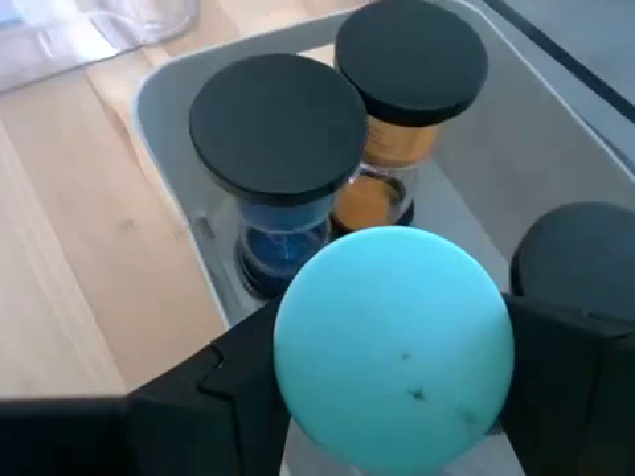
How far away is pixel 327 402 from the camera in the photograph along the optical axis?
0.253 ft

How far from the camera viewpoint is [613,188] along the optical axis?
0.14m

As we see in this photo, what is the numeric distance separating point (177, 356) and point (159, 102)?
0.10 m

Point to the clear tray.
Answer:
(171, 126)

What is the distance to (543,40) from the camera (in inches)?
60.99

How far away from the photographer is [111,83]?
0.833ft

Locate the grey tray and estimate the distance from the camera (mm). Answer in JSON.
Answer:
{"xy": [166, 93], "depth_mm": 152}

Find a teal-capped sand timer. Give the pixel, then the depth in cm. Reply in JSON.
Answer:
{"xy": [392, 347], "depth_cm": 7.8}

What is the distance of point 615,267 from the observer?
9.7 centimetres

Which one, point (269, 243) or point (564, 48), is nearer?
point (269, 243)

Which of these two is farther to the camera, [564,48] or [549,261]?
[564,48]

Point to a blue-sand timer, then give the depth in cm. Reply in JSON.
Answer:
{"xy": [279, 147], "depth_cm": 11.1}

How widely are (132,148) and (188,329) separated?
105 mm

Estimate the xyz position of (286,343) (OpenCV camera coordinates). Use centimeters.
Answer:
(-0.6, 1.9, 8.0)

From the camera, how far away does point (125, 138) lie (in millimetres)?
237

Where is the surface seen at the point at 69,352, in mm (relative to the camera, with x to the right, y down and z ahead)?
(-103, 48, 187)

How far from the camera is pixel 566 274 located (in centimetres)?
9.7

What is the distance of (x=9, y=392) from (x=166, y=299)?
0.07m

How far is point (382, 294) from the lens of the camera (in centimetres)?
8.1

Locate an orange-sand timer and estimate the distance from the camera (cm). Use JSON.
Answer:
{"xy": [405, 72], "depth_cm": 12.3}

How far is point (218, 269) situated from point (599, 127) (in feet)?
5.17

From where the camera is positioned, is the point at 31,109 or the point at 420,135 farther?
the point at 31,109
